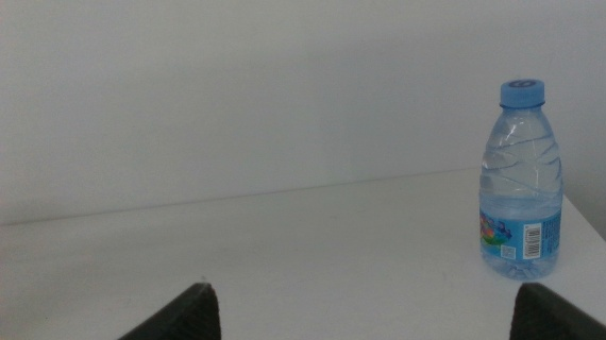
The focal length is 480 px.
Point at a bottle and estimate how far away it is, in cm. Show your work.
Location: (521, 176)
Endpoints: (520, 80), (520, 278)
Apparent size = 278 - 80 = 198 px
True size ≈ 16.4 cm
Distance = focal length · true size / apparent size = 480 · 16.4 / 198 = 39.8 cm
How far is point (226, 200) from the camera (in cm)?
65.2
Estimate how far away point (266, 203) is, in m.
0.630
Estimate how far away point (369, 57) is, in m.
0.587
